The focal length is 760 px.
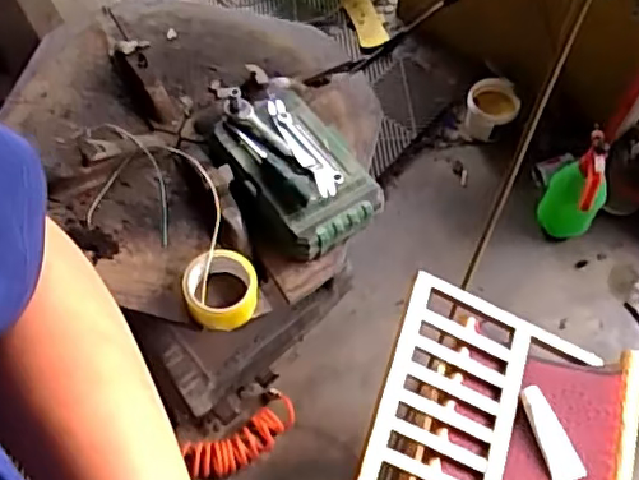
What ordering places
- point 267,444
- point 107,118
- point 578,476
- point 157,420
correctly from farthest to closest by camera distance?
point 267,444 → point 578,476 → point 107,118 → point 157,420

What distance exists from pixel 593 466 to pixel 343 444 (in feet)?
1.64

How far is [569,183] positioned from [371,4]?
718 mm

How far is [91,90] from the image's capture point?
3.571ft

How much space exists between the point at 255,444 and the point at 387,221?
59.6cm

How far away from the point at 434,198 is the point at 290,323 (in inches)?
24.95

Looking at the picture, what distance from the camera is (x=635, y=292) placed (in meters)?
1.69

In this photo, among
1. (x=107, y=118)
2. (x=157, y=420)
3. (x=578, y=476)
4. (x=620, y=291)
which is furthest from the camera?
(x=620, y=291)

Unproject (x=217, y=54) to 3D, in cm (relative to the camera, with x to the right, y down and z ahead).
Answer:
(-15.4, -28.0, 113.2)

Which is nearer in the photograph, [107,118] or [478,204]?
[107,118]

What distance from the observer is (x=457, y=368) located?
123.7 cm

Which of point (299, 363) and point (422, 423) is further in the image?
point (299, 363)

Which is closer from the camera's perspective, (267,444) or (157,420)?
(157,420)

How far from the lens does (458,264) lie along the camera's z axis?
1.71m

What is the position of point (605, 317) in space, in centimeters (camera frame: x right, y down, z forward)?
(61.1, 16.5, 165.5)

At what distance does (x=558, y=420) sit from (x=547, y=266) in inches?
21.23

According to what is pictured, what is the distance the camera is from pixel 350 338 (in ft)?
5.31

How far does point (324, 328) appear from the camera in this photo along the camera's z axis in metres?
1.60

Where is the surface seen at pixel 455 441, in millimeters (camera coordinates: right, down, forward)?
(210, 311, 1182)

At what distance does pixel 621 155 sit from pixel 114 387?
155.2 centimetres

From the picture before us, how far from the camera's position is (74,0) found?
1363 millimetres

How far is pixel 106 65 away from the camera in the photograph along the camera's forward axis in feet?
3.64

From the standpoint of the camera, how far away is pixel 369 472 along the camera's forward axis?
110.2cm
